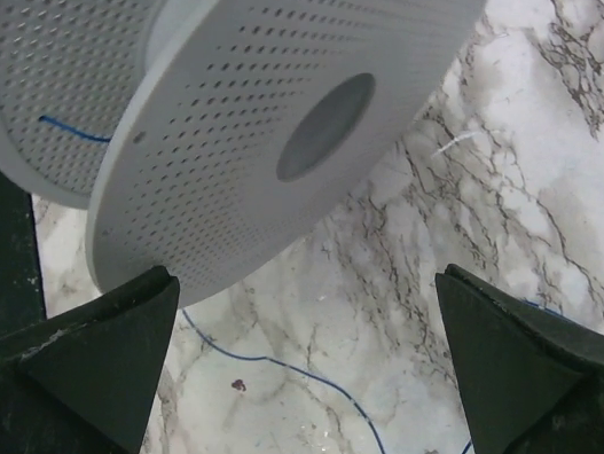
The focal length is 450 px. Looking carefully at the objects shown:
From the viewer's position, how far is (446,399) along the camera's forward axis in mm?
254

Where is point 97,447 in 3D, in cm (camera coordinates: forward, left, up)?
(10.1, 4.5, -4.8)

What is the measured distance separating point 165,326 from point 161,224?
3.6 cm

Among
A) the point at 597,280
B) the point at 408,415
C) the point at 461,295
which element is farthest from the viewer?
the point at 408,415

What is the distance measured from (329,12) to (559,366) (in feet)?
0.301

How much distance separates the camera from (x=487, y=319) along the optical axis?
10.1 cm

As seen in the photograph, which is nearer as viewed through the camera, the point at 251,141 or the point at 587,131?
the point at 251,141

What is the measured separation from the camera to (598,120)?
0.238 metres

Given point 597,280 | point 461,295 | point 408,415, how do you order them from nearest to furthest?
point 461,295, point 597,280, point 408,415

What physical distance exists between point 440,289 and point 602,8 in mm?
214

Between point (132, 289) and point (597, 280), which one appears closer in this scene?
point (132, 289)

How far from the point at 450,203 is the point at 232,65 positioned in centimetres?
19.0

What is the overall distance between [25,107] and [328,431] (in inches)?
9.05

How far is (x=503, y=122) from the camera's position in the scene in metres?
0.252

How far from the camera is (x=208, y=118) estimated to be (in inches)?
4.23

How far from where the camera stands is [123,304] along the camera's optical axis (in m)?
0.113

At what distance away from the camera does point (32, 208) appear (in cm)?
34.4

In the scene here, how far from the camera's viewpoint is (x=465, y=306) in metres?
0.117

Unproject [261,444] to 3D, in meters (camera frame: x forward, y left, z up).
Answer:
(0.284, 0.025, -0.136)

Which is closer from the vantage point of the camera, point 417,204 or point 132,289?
point 132,289

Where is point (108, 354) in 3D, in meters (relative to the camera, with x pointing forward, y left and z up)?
(0.106, 0.045, -0.029)

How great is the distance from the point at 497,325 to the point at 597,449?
0.115 feet

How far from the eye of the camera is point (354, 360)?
27.0 cm
